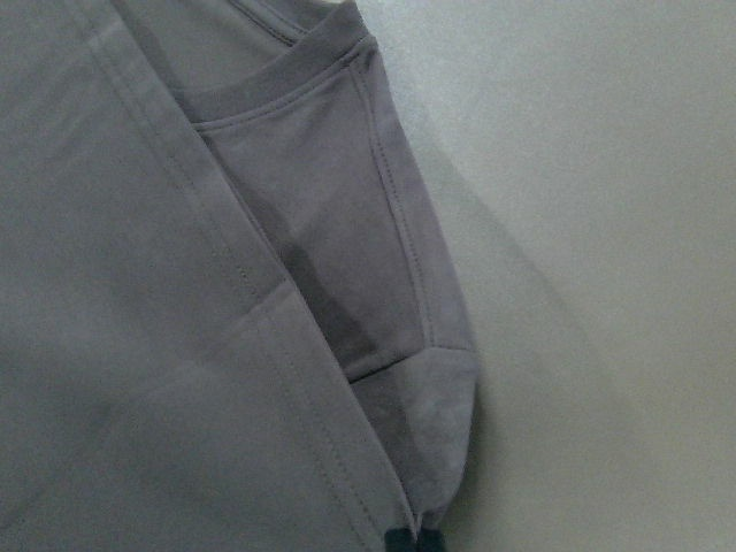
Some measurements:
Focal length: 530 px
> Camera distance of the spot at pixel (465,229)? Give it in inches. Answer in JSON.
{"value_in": 8.2}
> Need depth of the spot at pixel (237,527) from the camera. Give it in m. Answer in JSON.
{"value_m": 0.196}
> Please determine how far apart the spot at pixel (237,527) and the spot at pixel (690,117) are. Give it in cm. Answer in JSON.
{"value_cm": 22.9}
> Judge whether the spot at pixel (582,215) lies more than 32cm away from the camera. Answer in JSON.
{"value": false}
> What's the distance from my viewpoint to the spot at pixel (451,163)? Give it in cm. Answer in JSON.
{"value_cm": 21.4}
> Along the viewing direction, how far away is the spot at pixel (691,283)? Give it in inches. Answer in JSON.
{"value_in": 7.6}
